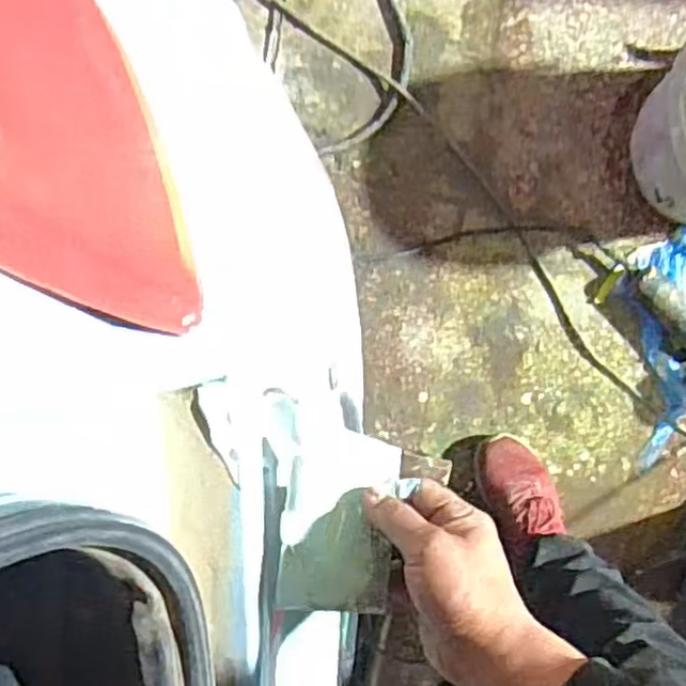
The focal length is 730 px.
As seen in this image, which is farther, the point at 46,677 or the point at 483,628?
the point at 46,677

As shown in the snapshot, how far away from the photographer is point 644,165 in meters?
1.034

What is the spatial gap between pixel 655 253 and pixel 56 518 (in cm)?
99.0

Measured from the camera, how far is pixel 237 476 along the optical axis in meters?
0.479

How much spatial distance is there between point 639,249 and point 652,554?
0.491 meters

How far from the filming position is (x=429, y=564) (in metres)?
0.429

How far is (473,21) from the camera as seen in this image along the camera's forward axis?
1091 millimetres

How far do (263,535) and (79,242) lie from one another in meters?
0.268

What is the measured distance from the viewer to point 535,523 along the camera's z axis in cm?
103.3

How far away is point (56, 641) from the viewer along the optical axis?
1.665 ft

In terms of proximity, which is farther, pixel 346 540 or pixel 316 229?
pixel 316 229

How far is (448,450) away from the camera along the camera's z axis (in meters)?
1.128

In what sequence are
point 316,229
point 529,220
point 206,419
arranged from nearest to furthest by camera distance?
point 206,419, point 316,229, point 529,220

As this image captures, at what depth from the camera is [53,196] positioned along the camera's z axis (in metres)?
0.281

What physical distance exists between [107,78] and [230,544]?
0.278 metres

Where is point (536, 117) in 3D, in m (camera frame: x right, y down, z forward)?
(0.290, -0.328, 1.097)

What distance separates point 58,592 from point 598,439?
85.4cm

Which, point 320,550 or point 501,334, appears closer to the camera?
point 320,550

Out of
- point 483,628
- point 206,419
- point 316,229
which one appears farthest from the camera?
point 316,229

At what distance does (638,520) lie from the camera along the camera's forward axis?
112.0 centimetres

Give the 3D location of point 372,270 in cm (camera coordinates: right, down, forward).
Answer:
(4.9, -10.4, 112.6)

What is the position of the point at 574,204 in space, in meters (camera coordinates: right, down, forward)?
(0.351, -0.206, 1.095)

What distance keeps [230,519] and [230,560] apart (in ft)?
0.093
